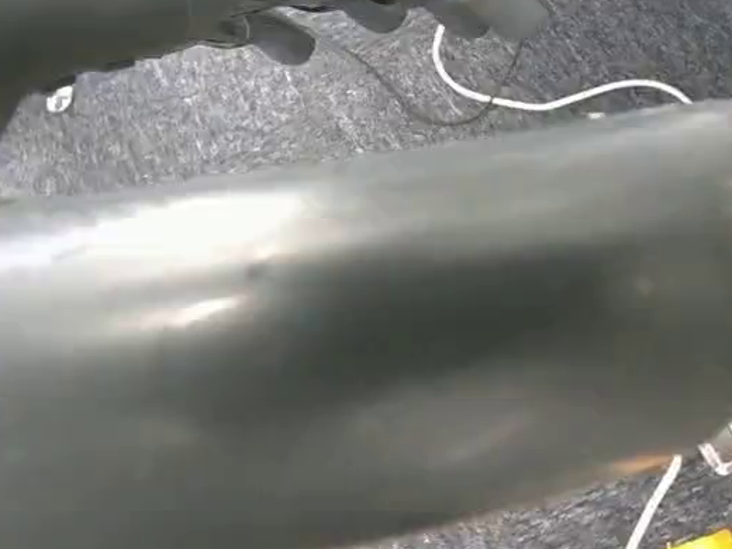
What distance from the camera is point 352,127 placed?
83.9cm

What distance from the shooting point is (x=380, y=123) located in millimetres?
825

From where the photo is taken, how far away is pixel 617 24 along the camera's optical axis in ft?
2.390

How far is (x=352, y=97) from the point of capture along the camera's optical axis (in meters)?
0.860

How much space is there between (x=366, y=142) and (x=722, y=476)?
570mm

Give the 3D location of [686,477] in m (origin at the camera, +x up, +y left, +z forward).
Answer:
(-0.190, -0.299, 0.542)

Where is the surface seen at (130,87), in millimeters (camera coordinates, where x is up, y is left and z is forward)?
(311, 390, 1026)

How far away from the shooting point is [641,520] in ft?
1.774

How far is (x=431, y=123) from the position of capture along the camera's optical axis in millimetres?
795

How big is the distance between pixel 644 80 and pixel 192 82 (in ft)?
2.225

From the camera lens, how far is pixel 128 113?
3.290 ft

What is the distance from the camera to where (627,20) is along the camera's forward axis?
0.726 metres

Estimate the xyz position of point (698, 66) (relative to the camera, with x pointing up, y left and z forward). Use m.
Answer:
(0.243, -0.389, 0.670)

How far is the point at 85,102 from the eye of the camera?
3.439 feet

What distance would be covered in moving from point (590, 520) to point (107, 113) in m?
0.932

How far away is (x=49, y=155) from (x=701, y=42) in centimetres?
98.2
